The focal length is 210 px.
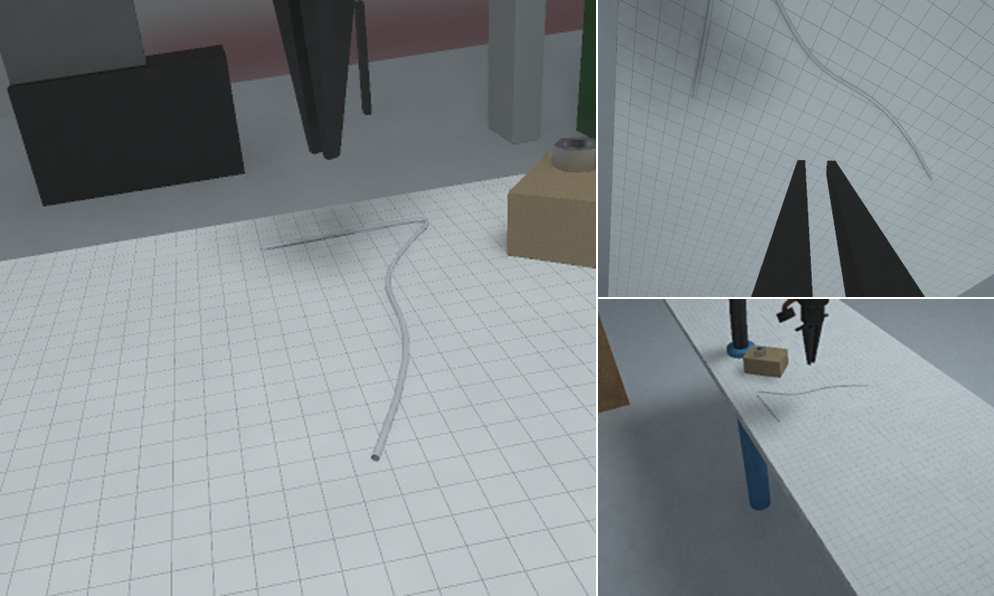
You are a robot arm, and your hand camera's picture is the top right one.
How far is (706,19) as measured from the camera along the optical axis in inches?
7.00

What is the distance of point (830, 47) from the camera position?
0.184m

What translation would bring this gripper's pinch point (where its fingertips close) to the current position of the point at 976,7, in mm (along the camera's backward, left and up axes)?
(-46, -137, 125)

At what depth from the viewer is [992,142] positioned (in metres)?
0.216

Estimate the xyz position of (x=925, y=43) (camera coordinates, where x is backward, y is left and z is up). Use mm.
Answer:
(-177, -115, 93)

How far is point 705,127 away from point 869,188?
208 mm

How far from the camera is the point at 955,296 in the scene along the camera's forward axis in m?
0.361

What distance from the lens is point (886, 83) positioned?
196mm

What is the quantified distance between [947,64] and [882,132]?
83mm

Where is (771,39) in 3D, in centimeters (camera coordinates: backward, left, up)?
(-18.5, 2.1, 9.8)

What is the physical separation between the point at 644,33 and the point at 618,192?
21.5cm

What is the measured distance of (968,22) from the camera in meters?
0.167

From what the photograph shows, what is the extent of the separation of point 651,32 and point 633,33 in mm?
17

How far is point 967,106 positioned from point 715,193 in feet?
1.009

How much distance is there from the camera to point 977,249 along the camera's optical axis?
0.299 meters

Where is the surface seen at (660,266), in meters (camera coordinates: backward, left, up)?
(-0.366, 0.231, -0.203)

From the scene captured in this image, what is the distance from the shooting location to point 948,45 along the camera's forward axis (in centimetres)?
17.6

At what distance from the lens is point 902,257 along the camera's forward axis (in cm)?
31.8

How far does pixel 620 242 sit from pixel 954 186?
0.495m
